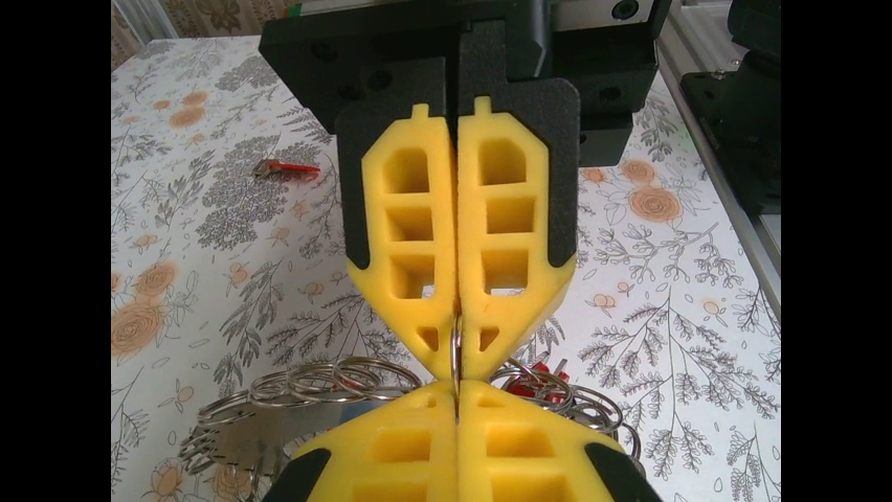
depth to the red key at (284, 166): 37 centimeters.
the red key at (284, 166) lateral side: Left.
